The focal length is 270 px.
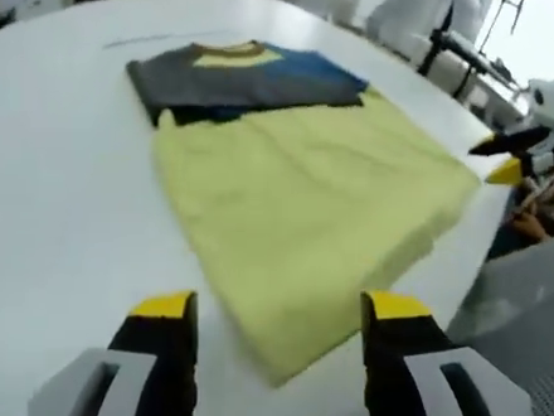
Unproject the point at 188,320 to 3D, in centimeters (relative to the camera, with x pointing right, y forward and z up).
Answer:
(-3.3, 9.0, -4.3)

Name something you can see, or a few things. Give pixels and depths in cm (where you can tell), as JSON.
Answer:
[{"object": "yellow collar", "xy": [236, 49], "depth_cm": 36.7}, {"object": "T-shirt", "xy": [305, 188], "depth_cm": 21.1}, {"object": "white table", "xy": [15, 201]}]

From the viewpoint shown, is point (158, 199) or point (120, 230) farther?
point (158, 199)

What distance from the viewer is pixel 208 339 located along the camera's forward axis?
128mm

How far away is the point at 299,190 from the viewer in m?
0.207

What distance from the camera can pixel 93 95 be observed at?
232 mm

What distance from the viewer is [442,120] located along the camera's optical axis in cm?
41.1

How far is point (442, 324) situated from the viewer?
160 millimetres

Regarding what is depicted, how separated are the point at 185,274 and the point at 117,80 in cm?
26.5

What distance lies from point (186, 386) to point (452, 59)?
7.330 ft

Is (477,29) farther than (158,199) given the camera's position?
Yes

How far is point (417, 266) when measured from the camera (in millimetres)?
190

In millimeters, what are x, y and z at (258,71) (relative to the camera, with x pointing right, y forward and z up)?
(-25, 331, 185)

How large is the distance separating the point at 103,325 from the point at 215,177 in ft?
0.427

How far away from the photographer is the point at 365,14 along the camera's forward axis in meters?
3.216

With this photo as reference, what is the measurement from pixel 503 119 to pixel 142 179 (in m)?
2.327

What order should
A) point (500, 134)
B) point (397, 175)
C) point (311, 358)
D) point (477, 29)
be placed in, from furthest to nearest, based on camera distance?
point (477, 29) → point (500, 134) → point (397, 175) → point (311, 358)

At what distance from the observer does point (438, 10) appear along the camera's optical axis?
2814 millimetres
